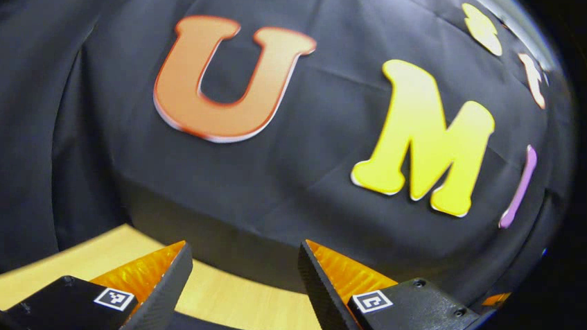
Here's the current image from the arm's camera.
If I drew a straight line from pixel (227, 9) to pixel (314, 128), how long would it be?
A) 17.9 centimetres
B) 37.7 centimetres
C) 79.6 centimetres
B)
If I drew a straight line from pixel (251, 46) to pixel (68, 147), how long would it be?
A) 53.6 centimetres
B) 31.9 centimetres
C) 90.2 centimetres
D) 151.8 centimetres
A)
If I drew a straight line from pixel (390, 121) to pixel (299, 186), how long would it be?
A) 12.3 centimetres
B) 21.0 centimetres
B)
